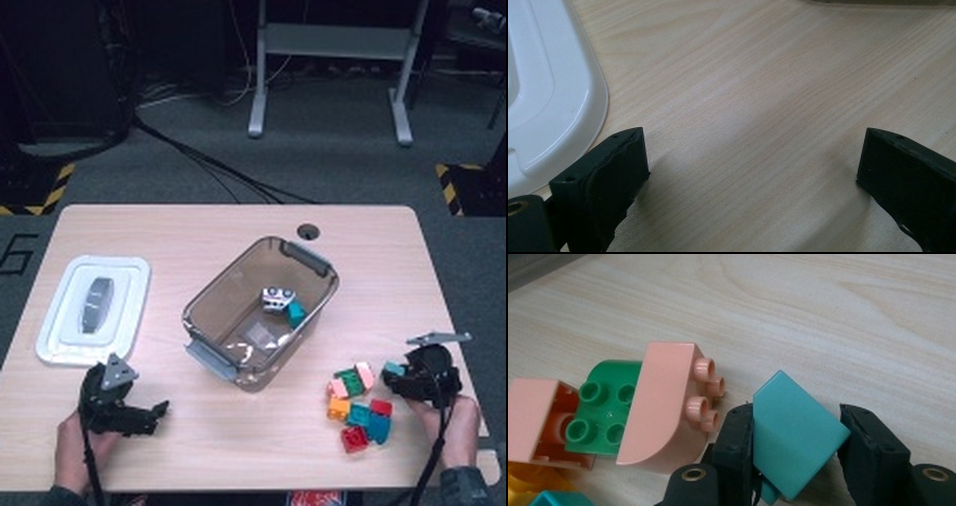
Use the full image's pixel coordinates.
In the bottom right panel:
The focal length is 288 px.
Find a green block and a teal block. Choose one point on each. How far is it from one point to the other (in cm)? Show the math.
Green block: pixel (604, 409), depth ≈ 11.5 cm
Teal block: pixel (794, 435), depth ≈ 8.9 cm
Difference across the image ≈ 7.5 cm
Depth difference = 11.5 − 8.9 = 2.6 cm
Total distance = √(difference across the image² + depth difference²) = √(7.5² + 2.6²) = 7.9 cm
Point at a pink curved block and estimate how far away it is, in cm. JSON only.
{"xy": [661, 409], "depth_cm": 10.0}
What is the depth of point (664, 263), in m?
0.17
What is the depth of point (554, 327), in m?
0.16
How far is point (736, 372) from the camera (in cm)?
13.8
